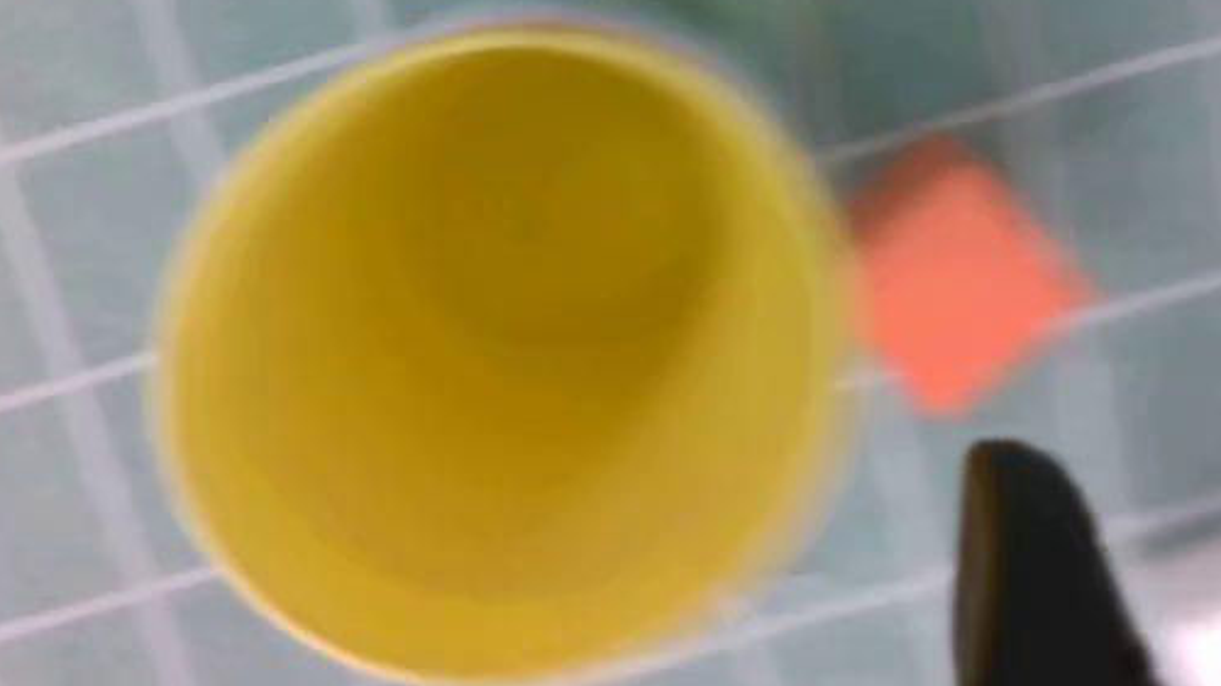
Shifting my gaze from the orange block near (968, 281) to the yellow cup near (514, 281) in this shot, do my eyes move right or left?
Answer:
left
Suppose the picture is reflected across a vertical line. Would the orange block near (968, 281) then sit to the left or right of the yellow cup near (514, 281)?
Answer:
left
